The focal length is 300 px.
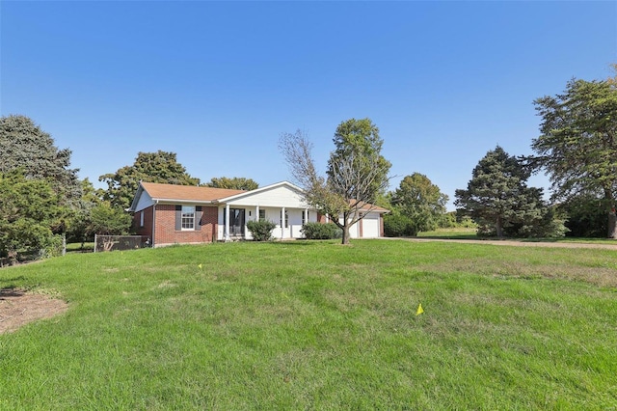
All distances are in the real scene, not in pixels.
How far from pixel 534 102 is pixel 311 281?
987 inches

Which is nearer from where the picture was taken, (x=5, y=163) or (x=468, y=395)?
(x=468, y=395)

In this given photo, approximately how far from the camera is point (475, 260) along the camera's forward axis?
8.67 m

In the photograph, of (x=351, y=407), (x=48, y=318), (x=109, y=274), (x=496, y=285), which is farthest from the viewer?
(x=109, y=274)

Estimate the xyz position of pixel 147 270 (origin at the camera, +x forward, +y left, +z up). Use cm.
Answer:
(837, 447, -181)

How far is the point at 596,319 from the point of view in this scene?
376cm

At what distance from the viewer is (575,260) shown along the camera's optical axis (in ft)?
27.3

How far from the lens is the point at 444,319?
397 centimetres

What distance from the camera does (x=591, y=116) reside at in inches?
740

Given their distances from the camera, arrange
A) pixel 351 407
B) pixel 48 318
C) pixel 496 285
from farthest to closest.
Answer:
1. pixel 496 285
2. pixel 48 318
3. pixel 351 407

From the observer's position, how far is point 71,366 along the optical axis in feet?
9.56

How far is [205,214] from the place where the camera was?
1967cm

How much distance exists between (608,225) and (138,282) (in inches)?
1018

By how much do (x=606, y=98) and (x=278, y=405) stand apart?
22891mm

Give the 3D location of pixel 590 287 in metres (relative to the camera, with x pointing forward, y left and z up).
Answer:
(5.21, -4.89, -1.43)

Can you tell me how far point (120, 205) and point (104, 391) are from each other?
3568 cm

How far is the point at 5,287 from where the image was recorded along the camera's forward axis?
658 centimetres

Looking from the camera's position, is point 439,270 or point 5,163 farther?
point 5,163

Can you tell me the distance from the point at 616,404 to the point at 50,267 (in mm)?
12315

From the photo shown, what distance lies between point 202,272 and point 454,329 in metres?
6.15

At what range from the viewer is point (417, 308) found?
174 inches

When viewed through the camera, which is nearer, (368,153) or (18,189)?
(18,189)

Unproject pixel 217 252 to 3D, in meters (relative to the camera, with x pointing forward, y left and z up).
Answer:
(11.95, 3.62, -1.86)
